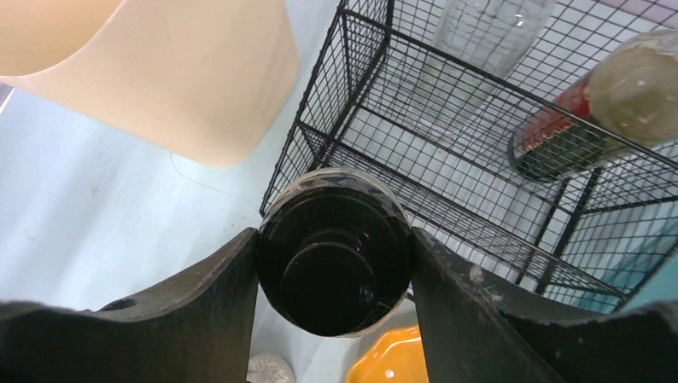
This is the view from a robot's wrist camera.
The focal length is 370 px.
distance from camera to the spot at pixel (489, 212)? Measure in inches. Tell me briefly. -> Somewhere near 15.7 inches.
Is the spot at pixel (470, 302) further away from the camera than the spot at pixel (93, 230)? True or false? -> false
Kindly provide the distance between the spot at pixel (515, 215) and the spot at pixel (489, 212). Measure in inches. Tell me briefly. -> approx 1.1 inches
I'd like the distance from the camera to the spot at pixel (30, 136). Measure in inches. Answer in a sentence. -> It's roughly 17.9 inches from the lens.
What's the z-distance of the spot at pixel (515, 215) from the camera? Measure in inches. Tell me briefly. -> 15.6 inches, roughly.
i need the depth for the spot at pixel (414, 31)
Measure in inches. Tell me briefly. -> 16.5 inches, roughly.
